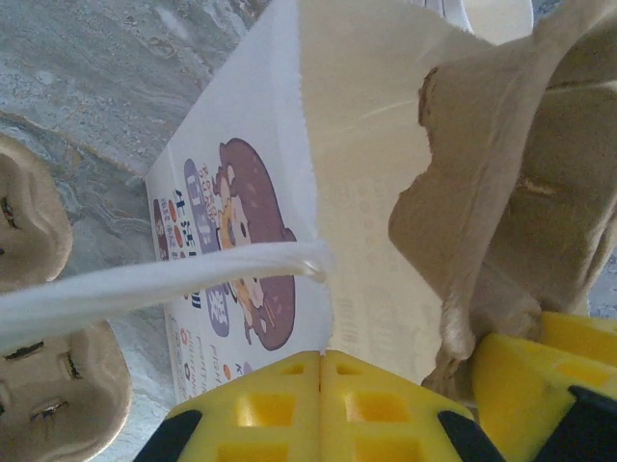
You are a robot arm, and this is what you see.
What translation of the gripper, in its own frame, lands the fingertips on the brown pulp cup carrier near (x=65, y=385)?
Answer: 17.5 cm left, then 13.7 cm down, then 11.8 cm forward
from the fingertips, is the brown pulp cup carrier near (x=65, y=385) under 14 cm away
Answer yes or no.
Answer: No
